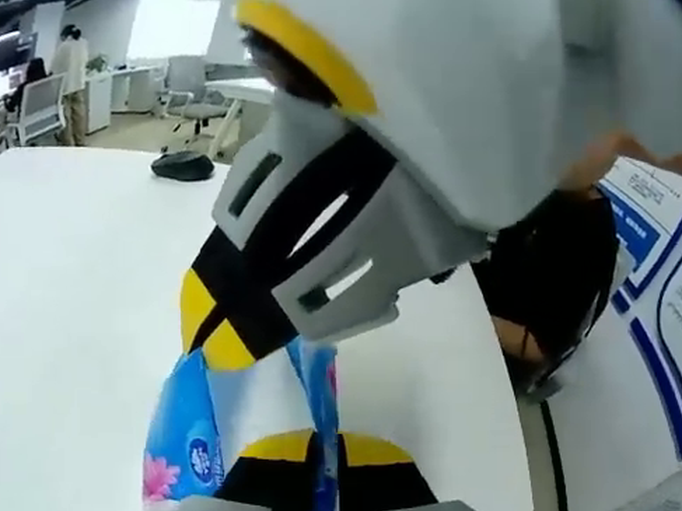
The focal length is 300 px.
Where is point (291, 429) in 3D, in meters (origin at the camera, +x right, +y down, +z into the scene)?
(-0.031, 0.112, 0.165)

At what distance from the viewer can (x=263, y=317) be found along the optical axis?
0.10 m

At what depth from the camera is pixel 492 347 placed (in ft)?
0.96

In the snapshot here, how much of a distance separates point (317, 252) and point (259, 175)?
0.03 meters

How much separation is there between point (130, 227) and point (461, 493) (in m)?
0.41

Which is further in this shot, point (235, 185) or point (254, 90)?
point (254, 90)

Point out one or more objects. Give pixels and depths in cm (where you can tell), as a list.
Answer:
- blue printed plastic packet (184,437): 9.8 cm
- white table (35,294)

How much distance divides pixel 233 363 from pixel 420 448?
15.9 cm

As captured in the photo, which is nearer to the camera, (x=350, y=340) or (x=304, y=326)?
(x=304, y=326)

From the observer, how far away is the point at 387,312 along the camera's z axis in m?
0.08

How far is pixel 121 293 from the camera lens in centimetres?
20.3

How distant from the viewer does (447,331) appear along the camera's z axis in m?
0.29

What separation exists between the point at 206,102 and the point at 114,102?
198.7cm

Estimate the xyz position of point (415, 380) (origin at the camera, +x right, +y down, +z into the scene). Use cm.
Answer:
(6.4, 10.3, 22.7)

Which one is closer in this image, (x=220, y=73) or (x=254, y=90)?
(x=254, y=90)

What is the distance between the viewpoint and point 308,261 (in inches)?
3.60

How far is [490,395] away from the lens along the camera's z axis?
0.771ft

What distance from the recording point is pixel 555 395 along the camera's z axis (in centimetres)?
115.1
